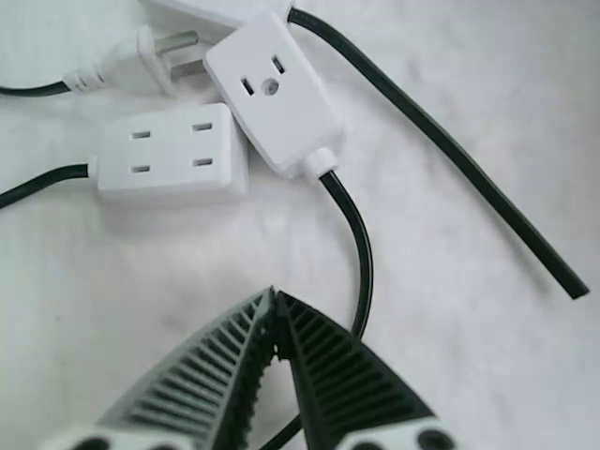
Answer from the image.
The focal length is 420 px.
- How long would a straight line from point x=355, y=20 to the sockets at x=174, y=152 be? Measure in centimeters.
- 8 cm.
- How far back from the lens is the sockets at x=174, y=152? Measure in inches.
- 5 in.
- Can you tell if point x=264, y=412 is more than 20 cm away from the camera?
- No.
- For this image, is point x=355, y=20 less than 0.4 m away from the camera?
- Yes.
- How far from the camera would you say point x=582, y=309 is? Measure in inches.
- 5 in.
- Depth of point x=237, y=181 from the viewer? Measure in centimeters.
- 14 cm.
